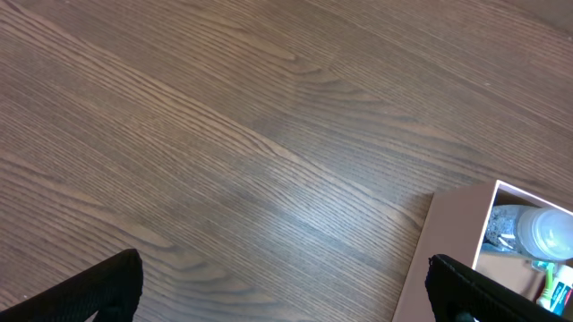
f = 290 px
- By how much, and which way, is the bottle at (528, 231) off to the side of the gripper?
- Right by 20.3 centimeters
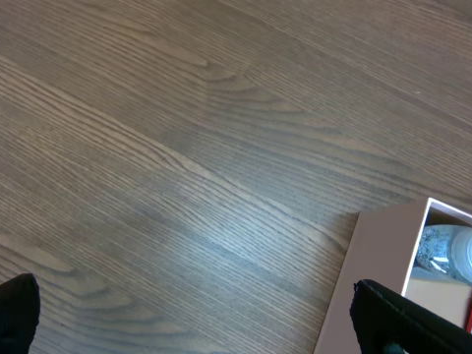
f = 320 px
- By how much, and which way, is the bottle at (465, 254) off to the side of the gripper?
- Right by 20.3 centimeters
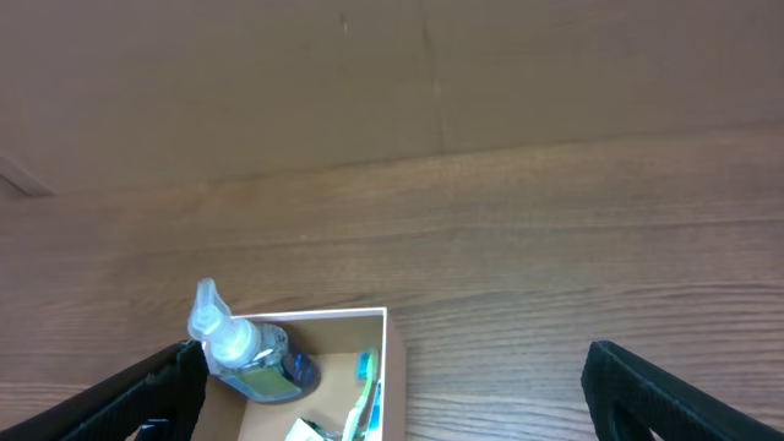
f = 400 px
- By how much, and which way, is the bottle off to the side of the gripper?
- Left by 12.0 centimeters
